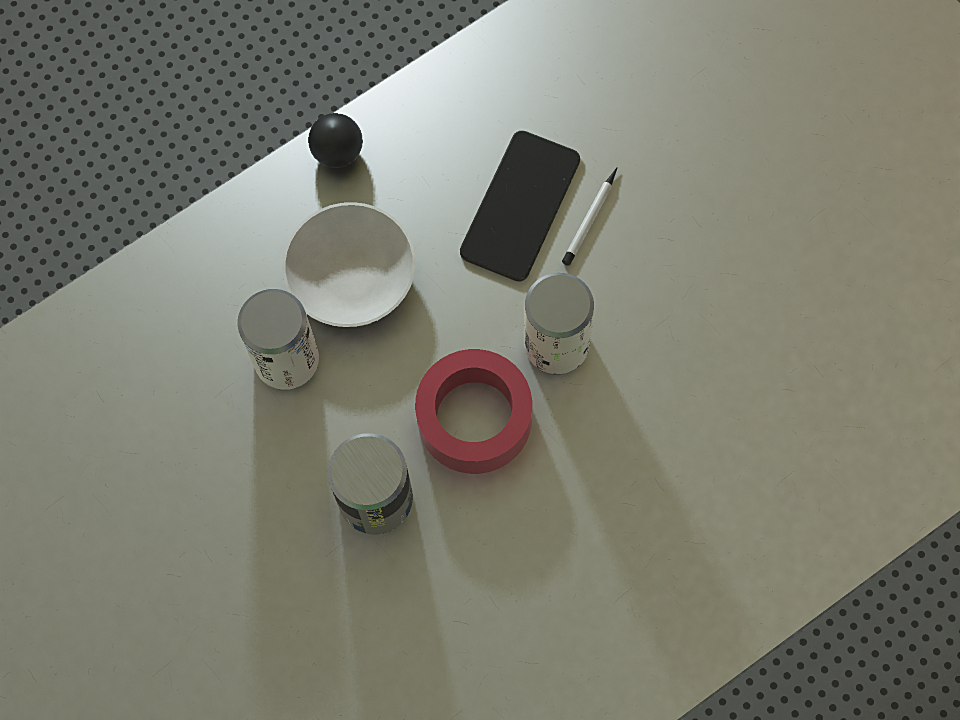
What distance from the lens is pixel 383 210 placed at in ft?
6.073

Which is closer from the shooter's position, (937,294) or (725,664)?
(725,664)

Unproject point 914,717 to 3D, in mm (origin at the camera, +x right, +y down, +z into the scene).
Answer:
(620, 510, 2595)

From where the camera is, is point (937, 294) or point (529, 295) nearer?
point (529, 295)

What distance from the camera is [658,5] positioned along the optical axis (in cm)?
196.2

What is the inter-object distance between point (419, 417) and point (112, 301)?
13.85 inches

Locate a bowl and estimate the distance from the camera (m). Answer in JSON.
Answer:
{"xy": [349, 264], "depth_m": 1.871}

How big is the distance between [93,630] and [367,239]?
478mm

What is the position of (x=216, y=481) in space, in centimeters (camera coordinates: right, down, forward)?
(-26.2, 12.1, 180.6)

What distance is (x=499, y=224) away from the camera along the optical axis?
1.877 metres

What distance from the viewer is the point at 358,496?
1.685m

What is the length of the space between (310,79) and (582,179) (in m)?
1.128

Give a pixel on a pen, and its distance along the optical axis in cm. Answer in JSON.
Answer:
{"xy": [588, 220], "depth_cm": 187.5}

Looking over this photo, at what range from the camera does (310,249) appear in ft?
6.122

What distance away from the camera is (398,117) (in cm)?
192.6

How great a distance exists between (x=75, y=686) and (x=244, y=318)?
0.389 m

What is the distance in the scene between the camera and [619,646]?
174.7 cm

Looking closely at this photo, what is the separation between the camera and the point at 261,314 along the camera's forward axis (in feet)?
5.676

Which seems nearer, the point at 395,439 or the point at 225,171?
the point at 395,439
